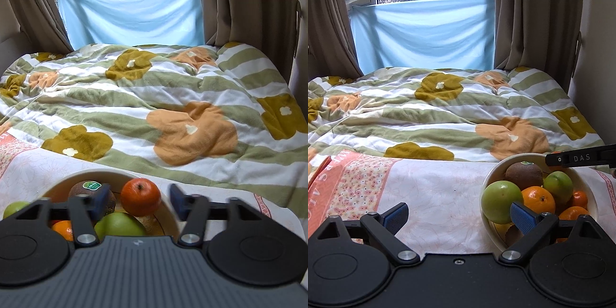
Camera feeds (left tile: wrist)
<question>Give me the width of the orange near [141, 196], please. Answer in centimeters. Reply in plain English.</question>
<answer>From the image, the width of the orange near [141, 196] is estimated at 3.1cm.</answer>
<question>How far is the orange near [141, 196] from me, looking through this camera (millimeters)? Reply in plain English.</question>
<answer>The distance between the lens and the orange near [141, 196] is 121mm.</answer>
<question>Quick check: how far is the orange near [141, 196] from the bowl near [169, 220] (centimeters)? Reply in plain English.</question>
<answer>The distance of the orange near [141, 196] from the bowl near [169, 220] is about 6.5cm.</answer>
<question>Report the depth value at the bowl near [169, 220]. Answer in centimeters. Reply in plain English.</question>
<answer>The bowl near [169, 220] sits 16.4cm from the camera.</answer>
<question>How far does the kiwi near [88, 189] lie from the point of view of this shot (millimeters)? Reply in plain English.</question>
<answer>Along the camera's viewing axis, the kiwi near [88, 189] is 177mm out.</answer>
